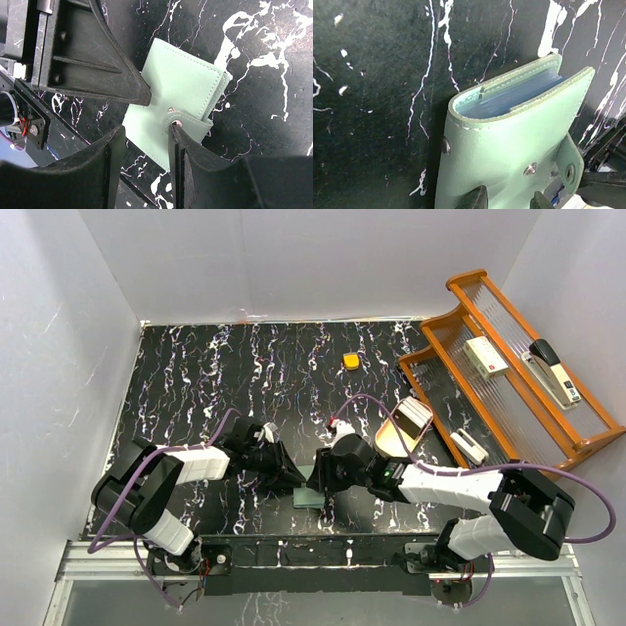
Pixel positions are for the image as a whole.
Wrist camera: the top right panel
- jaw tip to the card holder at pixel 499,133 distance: 0.041 m.
